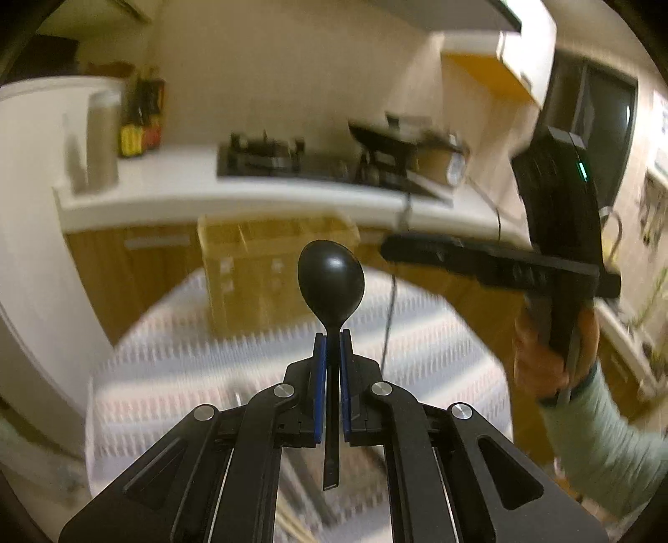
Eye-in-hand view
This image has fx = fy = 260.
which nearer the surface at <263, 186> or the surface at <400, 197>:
the surface at <263, 186>
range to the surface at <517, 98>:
912 mm
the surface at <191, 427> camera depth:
56 mm
